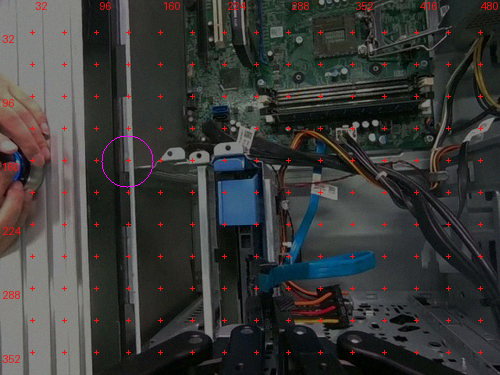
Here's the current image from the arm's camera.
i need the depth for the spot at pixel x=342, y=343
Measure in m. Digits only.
0.106

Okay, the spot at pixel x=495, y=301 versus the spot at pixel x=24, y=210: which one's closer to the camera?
spot at pixel x=495, y=301

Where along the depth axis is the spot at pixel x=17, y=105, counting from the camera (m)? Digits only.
0.365

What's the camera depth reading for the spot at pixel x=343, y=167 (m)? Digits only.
0.260

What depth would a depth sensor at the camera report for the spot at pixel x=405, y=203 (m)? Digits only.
0.237

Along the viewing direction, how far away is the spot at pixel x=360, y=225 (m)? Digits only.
0.321

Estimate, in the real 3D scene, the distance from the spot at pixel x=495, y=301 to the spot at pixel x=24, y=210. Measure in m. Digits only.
0.461

